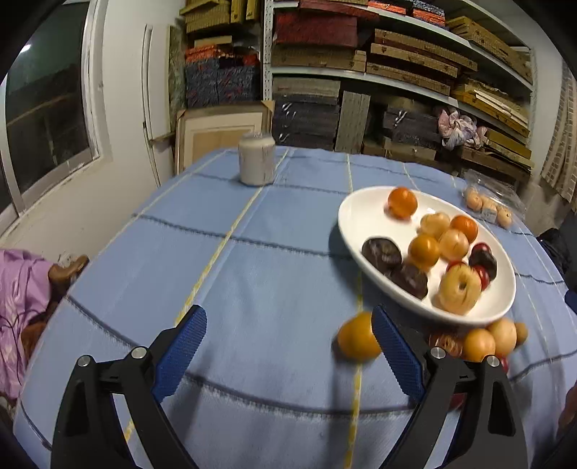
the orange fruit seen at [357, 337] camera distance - 0.139 m
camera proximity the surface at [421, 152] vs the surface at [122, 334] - the surface at [122, 334]
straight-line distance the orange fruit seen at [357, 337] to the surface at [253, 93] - 1.434 m
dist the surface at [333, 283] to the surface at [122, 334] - 0.214 m
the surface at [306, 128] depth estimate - 1.196 m
